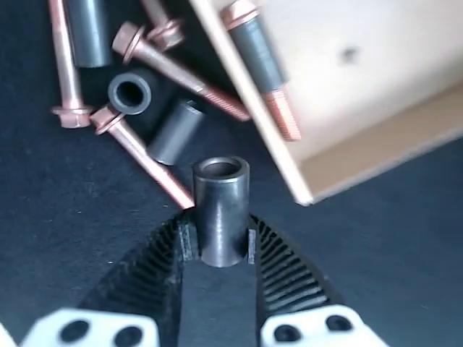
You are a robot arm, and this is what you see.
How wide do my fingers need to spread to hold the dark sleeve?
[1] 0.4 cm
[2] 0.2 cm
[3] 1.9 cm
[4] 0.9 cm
3
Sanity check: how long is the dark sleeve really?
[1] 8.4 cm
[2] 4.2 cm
2
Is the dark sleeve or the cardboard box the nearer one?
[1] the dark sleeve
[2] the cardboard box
1
